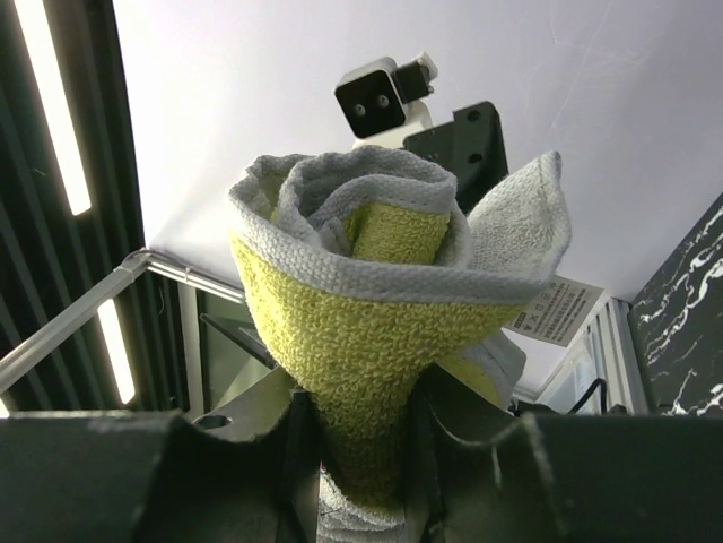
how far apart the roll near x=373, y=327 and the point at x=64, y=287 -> 2.713 m
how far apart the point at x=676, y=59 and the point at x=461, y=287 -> 0.602 m
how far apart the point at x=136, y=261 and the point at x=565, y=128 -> 0.867 m
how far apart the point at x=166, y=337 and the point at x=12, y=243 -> 1.656 m
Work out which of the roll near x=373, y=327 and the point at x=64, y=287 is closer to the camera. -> the roll near x=373, y=327
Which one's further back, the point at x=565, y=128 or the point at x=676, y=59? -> the point at x=565, y=128
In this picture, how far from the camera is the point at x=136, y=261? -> 0.957 m
